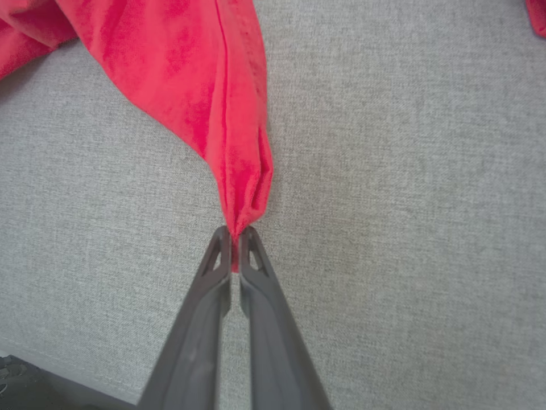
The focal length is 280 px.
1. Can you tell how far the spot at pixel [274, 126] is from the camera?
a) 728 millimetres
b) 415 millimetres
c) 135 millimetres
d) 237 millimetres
c) 135 millimetres
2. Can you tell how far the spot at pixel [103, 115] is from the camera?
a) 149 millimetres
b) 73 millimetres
a) 149 millimetres
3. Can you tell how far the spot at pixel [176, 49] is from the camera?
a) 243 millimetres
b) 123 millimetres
b) 123 millimetres
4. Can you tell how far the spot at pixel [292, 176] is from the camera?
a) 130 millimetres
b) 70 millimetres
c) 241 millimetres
a) 130 millimetres
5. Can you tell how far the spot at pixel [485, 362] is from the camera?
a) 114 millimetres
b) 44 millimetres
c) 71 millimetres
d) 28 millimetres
a) 114 millimetres
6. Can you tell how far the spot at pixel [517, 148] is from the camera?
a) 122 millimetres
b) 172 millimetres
a) 122 millimetres
